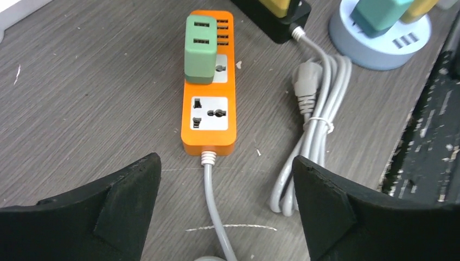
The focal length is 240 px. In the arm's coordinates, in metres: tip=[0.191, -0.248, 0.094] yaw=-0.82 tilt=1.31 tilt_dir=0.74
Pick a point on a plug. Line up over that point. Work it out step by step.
Plug: at (199, 51)
Spot straight below the gripper: (223, 186)
Offset right in the picture ≈ -0.022 m
Offset up in the picture ≈ 0.086 m
Picture right, in the arm's axes = (cos(yaw), sin(yaw)) = (cos(-0.82), sin(-0.82)) = (0.682, -0.731)
Picture up, in the arm's axes = (-sin(yaw), cos(yaw)) = (0.731, 0.682)
Move = offset right * picture right + offset up * picture up = -0.022 * (0.682, -0.731) + 0.086 * (0.731, 0.682) = (0.048, 0.075) m
Goal = tip + move = (0.191, -0.248) + (0.048, 0.075) = (0.239, -0.173) m
Length of the move = sqrt(0.048^2 + 0.075^2) = 0.089 m
Lined up before moving (within 0.02 m)? 0.089 >= 0.02, so no
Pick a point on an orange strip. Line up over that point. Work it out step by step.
Orange strip: at (209, 140)
Spot straight below the gripper: (223, 186)
Offset right in the picture ≈ -0.014 m
Offset up in the picture ≈ 0.032 m
Picture right, in the arm's axes = (cos(yaw), sin(yaw)) = (cos(-0.82), sin(-0.82)) = (0.682, -0.731)
Picture up, in the arm's axes = (-sin(yaw), cos(yaw)) = (0.731, 0.682)
Move = offset right * picture right + offset up * picture up = -0.014 * (0.682, -0.731) + 0.032 * (0.731, 0.682) = (0.014, 0.032) m
Goal = tip + move = (0.191, -0.248) + (0.014, 0.032) = (0.205, -0.216) m
Length of the move = sqrt(0.014^2 + 0.032^2) = 0.035 m
Lined up before moving (within 0.02 m)? 0.035 >= 0.02, so no
